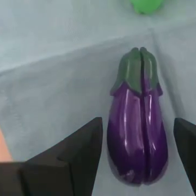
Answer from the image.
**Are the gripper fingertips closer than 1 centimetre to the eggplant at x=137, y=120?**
no

